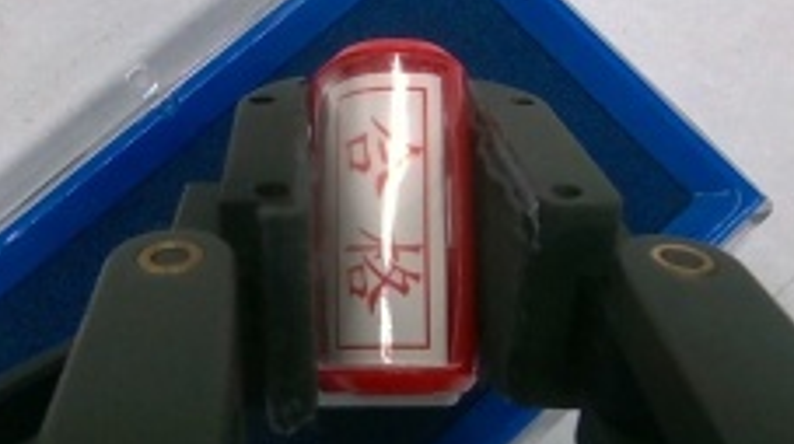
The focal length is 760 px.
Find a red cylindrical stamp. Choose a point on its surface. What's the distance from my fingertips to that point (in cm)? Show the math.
Where the fingertips would meet: at (366, 187), depth ≈ 10.8 cm
Red cylindrical stamp: at (390, 106), depth ≈ 10.4 cm
Forward = object depth − fingertip depth = 10.4 − 10.8 = -0.4 cm
Right of the fingertips ≈ 0.3 cm
Down from the fingertips ≈ -1.1 cm
Total distance = √(forward² + right² + down²) = √((-0.4)² + 0.3² + (-1.1)²) = 1.2 cm
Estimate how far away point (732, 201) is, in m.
0.128
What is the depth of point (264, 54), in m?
0.136
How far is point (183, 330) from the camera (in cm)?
6.9
